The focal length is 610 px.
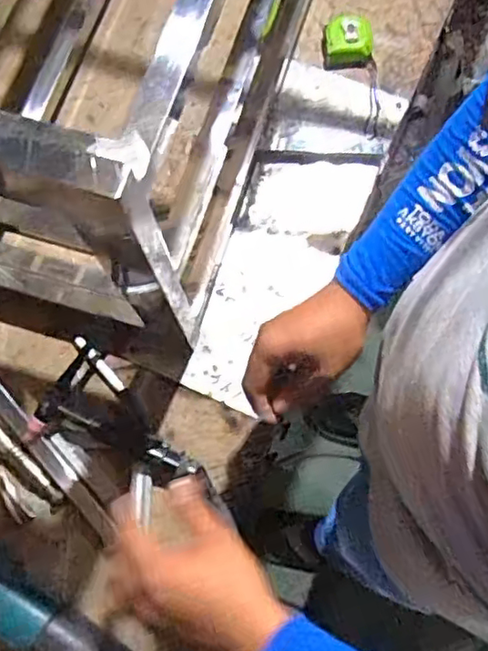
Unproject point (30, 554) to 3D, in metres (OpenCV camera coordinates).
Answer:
(-0.226, 0.240, 0.664)

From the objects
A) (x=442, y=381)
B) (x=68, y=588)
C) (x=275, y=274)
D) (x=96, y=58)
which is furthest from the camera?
(x=96, y=58)

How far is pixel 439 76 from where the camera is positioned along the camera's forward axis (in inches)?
36.31

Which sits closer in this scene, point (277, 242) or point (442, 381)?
point (442, 381)

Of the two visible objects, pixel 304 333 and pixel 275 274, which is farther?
pixel 275 274

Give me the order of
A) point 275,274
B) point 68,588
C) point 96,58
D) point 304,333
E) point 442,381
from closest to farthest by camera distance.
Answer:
point 442,381 < point 304,333 < point 68,588 < point 275,274 < point 96,58

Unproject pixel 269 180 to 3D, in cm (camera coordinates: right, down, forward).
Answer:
(3.2, -18.8, 78.0)

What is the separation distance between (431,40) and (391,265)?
0.497 meters

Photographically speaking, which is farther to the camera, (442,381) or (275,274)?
(275,274)

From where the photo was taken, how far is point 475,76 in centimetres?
169.7

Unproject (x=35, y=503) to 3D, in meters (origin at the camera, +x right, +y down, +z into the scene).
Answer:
(-0.230, 0.195, 0.688)

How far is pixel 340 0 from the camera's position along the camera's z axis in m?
0.860

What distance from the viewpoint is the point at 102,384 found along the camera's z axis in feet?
2.346

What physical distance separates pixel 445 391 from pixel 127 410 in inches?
16.90

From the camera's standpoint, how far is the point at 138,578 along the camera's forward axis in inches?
18.22

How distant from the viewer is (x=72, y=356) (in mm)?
727

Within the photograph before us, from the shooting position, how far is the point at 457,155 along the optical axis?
18.70 inches

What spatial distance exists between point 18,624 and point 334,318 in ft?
1.401

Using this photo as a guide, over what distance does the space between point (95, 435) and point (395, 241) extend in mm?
399

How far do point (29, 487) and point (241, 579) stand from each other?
32.3 cm

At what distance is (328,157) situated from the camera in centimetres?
78.6

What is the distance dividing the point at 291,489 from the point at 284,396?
89.7 centimetres

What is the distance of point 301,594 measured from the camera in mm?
1362
